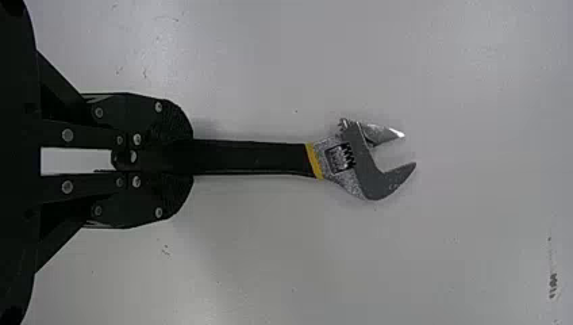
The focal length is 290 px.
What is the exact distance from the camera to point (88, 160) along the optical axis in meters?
0.186

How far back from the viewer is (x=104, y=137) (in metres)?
0.122

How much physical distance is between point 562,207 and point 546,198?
0.011 m

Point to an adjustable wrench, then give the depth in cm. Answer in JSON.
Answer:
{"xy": [246, 157], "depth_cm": 16.7}

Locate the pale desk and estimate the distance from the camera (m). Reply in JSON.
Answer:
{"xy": [460, 81], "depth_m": 0.177}

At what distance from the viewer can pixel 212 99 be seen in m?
0.183

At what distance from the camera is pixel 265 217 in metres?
0.183

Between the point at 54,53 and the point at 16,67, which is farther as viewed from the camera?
the point at 54,53

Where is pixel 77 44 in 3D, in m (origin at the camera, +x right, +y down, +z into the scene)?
(-0.134, -0.075, 0.186)

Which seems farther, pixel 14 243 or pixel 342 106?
pixel 342 106

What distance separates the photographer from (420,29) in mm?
177

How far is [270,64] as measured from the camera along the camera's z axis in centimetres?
18.1

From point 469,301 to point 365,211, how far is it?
0.277ft

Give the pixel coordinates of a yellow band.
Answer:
[314,161]

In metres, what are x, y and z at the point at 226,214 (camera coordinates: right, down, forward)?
(-0.038, 0.034, 0.184)

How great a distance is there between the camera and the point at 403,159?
0.586 ft

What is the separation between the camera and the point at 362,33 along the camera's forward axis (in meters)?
0.179

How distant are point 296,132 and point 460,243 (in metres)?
0.121

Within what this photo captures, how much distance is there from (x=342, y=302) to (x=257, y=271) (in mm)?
56
